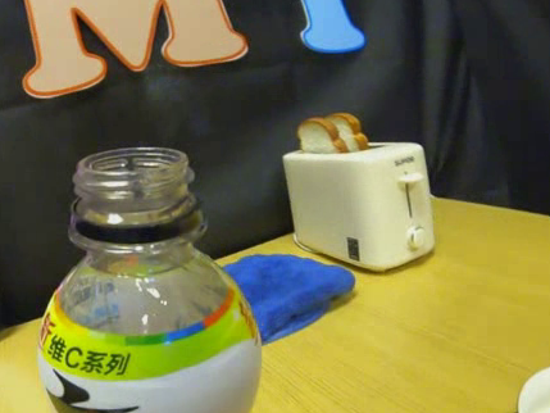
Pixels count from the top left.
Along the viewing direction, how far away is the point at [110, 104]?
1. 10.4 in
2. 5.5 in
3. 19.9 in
3. 19.9 in
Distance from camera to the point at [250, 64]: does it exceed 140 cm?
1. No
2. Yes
1. No
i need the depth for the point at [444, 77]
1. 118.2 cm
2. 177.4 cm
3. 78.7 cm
3. 78.7 cm
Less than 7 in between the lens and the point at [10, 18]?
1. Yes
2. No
2. No
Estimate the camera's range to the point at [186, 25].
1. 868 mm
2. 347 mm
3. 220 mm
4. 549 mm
4. 549 mm
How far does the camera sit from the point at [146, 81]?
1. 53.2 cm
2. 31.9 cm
1. 53.2 cm
